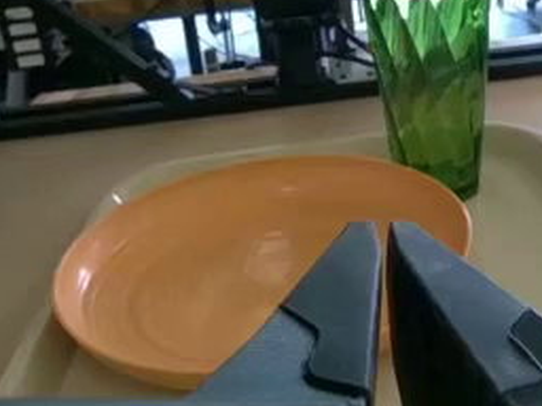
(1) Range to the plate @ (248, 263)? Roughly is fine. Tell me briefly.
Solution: In camera coordinates, the plate @ (248, 263) has a depth of 46 centimetres.
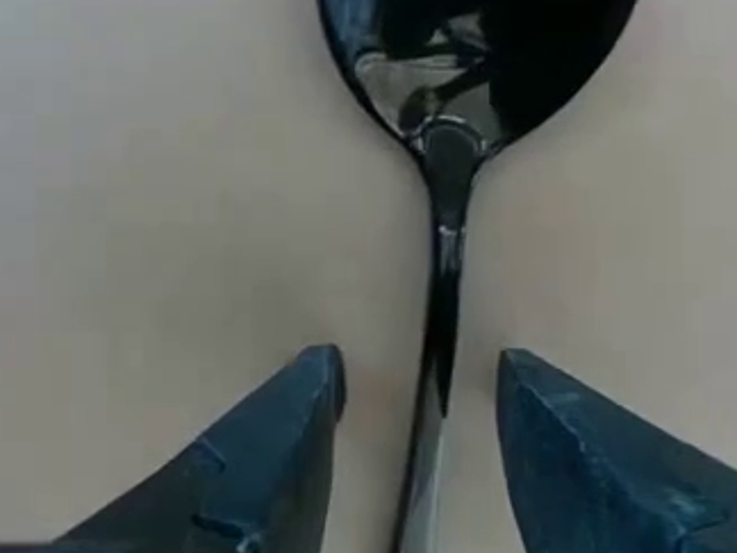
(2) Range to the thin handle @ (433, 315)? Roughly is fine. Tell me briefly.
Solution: In camera coordinates, the thin handle @ (433, 315) has a depth of 10 centimetres.
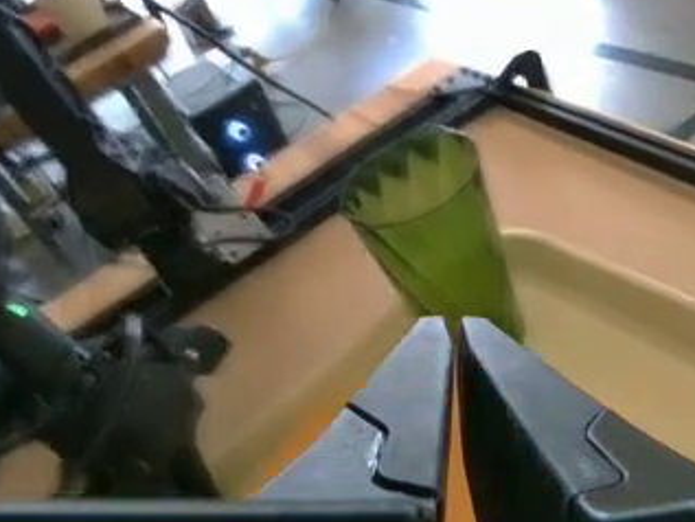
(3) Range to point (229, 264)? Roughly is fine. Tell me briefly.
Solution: In camera coordinates, point (229, 264) has a depth of 70 centimetres.
